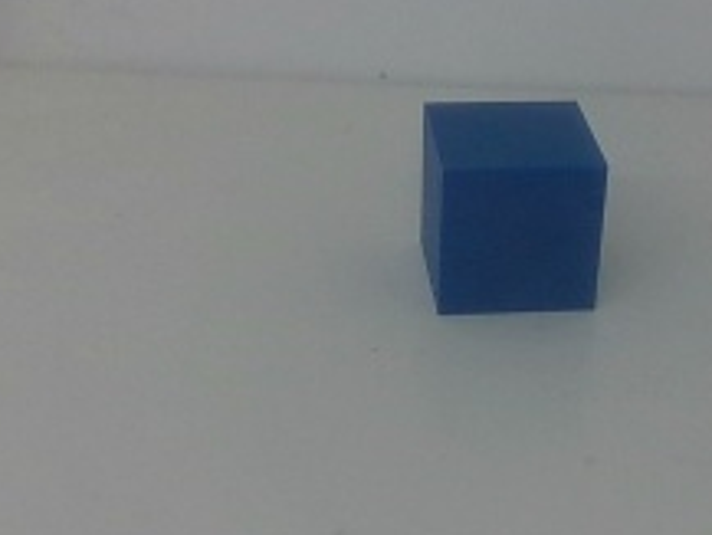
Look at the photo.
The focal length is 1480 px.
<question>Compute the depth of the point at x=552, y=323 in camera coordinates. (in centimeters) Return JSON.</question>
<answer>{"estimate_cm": 47.1}</answer>
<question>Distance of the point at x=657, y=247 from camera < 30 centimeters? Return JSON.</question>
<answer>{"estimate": false}</answer>
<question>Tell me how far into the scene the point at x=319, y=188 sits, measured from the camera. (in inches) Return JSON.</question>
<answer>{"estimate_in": 22.0}</answer>
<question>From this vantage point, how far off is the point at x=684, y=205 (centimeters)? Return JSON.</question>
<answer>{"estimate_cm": 54.2}</answer>
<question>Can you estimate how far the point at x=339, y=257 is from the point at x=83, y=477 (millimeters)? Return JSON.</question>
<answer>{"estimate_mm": 139}</answer>
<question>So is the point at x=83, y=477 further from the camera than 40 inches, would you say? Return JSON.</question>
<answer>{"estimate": false}</answer>
